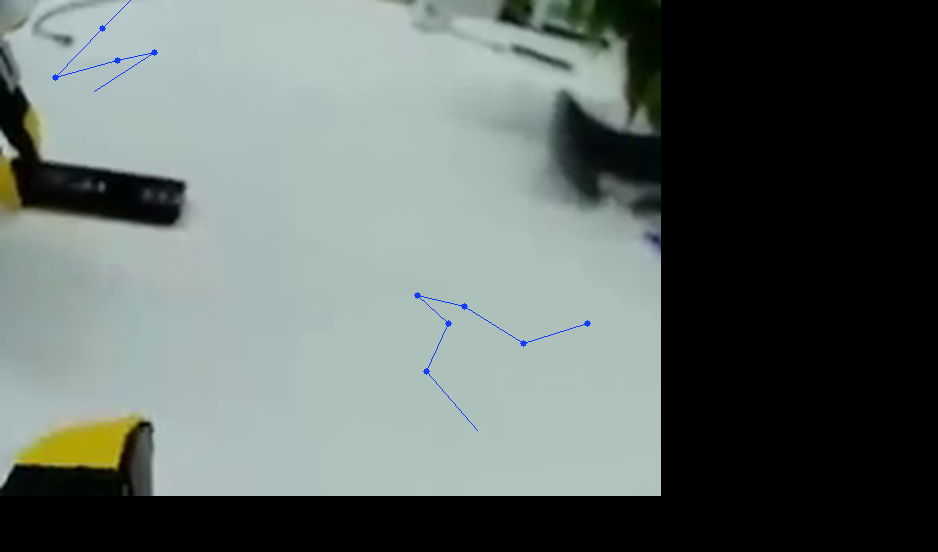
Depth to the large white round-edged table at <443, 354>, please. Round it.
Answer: 0.31 m
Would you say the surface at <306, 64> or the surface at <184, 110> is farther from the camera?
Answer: the surface at <306, 64>
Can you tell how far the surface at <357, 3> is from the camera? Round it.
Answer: 0.98 m
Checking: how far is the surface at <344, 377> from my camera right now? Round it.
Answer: 0.29 m
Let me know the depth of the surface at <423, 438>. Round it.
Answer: 0.26 m
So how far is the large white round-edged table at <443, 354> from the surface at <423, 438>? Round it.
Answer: 0.06 m
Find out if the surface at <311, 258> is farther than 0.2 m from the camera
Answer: yep
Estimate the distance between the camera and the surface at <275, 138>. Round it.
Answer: 0.49 m
